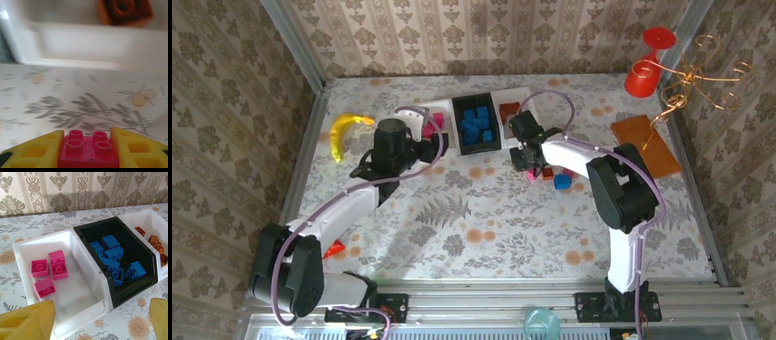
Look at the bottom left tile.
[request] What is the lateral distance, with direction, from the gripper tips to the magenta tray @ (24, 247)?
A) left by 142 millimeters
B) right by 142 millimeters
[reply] A
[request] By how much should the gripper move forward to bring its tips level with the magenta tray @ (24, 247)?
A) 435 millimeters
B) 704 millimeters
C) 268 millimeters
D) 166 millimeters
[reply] D
